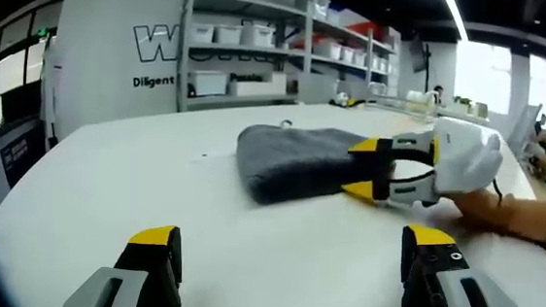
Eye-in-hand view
The dark grey fluffy towel is approximately 15.3cm in width.
